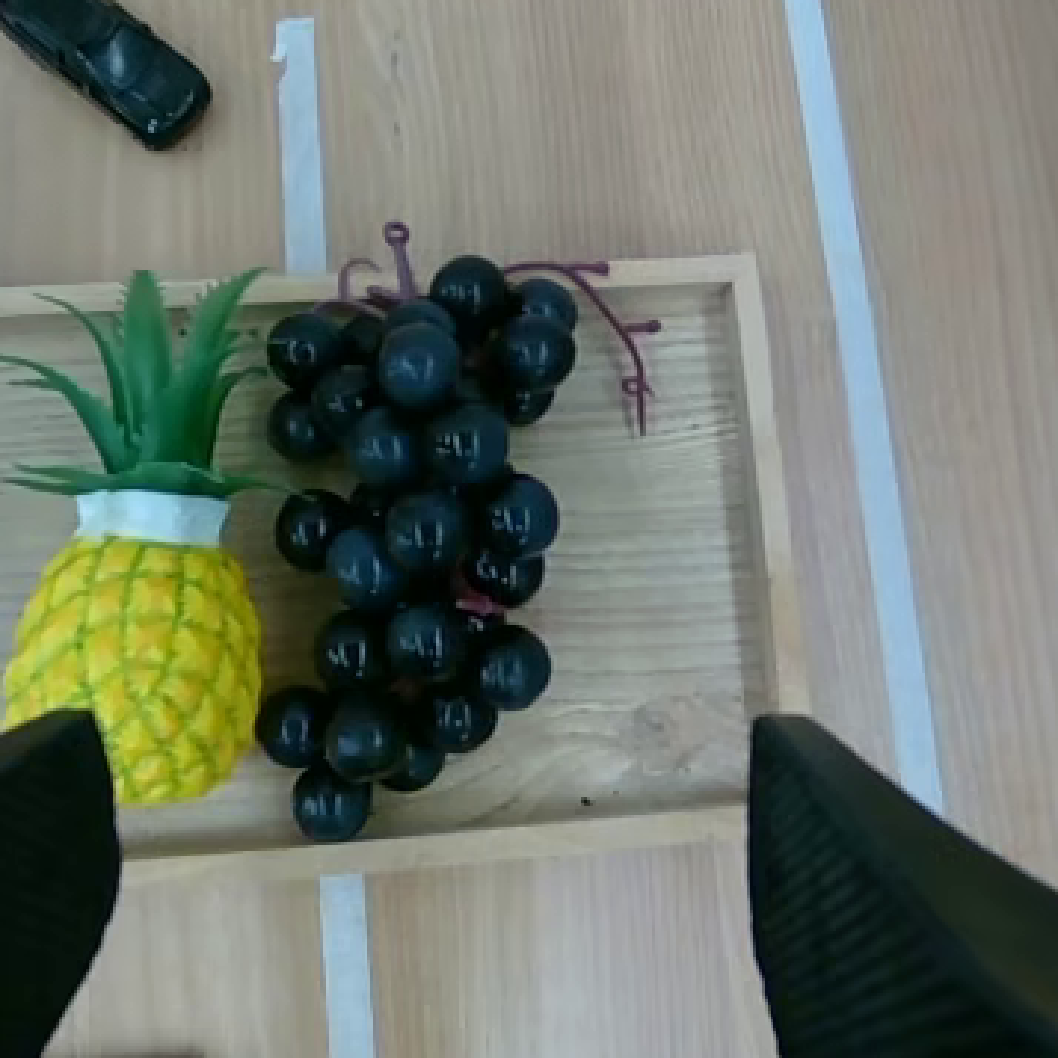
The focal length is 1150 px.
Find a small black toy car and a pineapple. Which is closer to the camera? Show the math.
Small black toy car: pixel (48, 7), depth ≈ 33.0 cm
Pineapple: pixel (140, 635), depth ≈ 25.9 cm
Depths: 25.9 < 33.0
Answer: pineapple
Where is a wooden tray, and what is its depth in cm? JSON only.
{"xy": [665, 614], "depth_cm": 32.5}
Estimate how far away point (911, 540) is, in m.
0.34
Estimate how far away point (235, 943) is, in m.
0.31
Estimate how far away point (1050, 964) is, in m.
0.07
